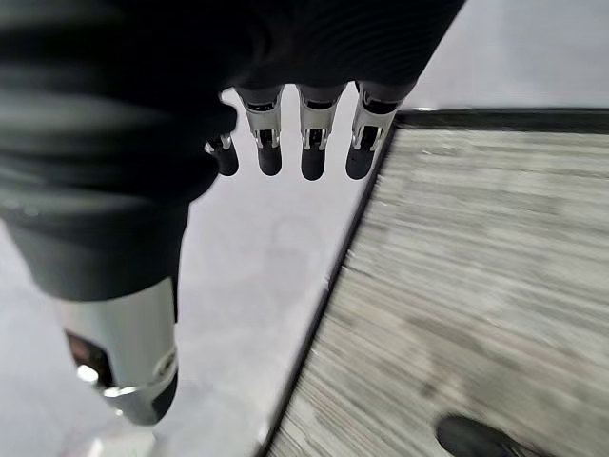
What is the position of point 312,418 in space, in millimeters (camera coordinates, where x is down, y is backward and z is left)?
(373, -641, -48)

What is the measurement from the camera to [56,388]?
335mm

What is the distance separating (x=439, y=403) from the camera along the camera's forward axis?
0.527 metres

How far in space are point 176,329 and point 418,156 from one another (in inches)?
24.80

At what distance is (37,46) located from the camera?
0.038 m

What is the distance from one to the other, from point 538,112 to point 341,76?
0.674m

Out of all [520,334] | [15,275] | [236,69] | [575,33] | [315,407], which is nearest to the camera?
[236,69]

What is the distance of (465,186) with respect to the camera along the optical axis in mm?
628

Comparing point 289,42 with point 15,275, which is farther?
point 15,275

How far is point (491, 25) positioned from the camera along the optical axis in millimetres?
456

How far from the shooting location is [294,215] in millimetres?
546

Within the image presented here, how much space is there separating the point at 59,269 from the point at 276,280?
1.655ft

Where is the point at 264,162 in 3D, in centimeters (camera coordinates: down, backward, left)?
(-4.8, -18.2, 1.6)

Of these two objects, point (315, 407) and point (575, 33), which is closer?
point (575, 33)

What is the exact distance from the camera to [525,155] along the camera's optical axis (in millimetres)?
585

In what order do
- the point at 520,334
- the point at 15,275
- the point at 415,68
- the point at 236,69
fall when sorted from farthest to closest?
the point at 520,334
the point at 15,275
the point at 415,68
the point at 236,69

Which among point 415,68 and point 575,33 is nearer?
point 415,68

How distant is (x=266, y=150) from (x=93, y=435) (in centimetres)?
42.9

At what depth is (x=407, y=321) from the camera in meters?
0.601

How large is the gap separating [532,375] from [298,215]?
0.454 metres

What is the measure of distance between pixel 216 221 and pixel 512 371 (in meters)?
0.525

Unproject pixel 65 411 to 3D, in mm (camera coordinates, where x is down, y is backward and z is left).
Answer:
(195, -347, 258)

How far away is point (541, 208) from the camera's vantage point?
0.542 metres
